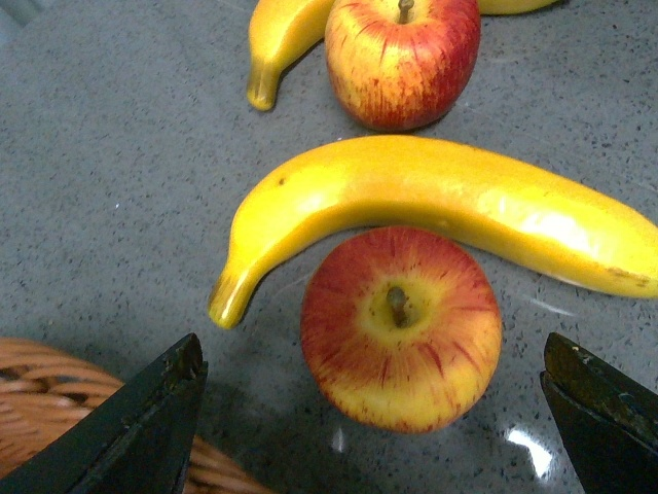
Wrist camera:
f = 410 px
Prompt: What planar move lines the claw up with the apple basket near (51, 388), no forward motion?
Response: Left 3.8in and down 1.3in.

Prompt: What planar move lines the claw up with the banana near (487, 200), no forward motion?
Response: Right 2.1in and up 0.3in.

Prompt: Robot, how far forward along the gripper's pointing direction is the apple basket from your fingertips?
Response: 0.5in.

